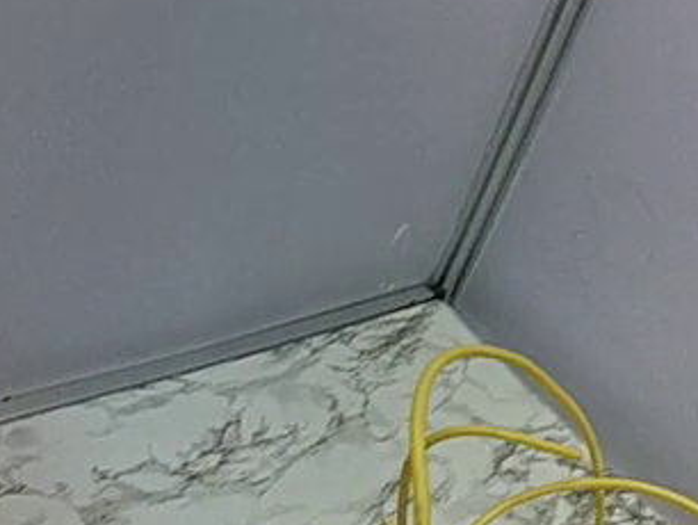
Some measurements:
Can you tell how far point (x=242, y=23) is from the camera (inches)?
21.9 inches
Can you tell how far point (x=309, y=3) is from the camera (inches)?
22.8 inches
Can you tell how far point (x=153, y=5) is from the camera (inches)?
19.8 inches
Can you tell how far point (x=210, y=23) is from the camera (inches)?
21.3 inches
Can you tell how far point (x=69, y=249) is from the camera (inches)?
23.5 inches
